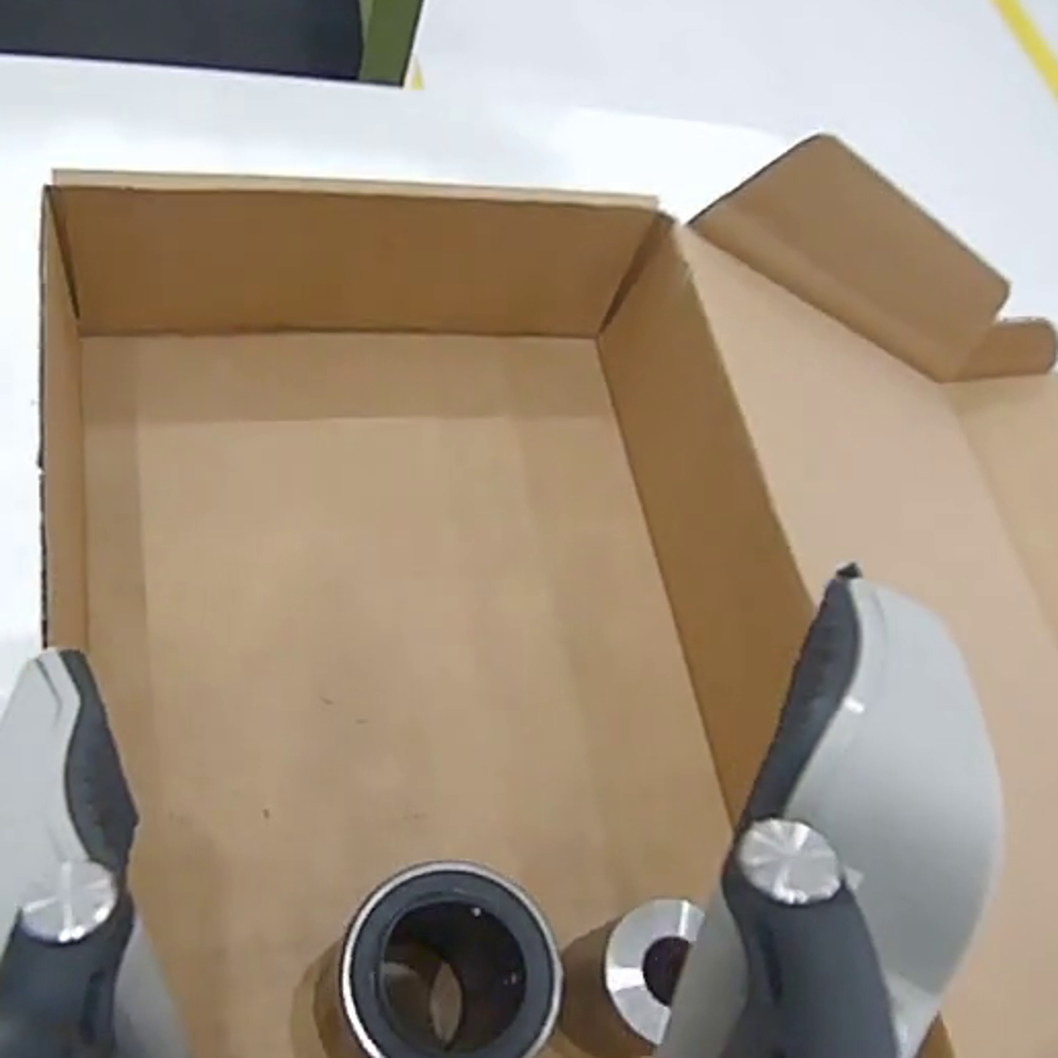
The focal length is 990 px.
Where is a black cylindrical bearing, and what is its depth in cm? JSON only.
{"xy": [448, 974], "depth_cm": 26.6}
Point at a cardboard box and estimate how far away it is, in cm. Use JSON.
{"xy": [448, 522], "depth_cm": 35.5}
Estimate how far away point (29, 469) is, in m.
0.334
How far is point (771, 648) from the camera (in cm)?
31.0
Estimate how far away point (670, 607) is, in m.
0.360
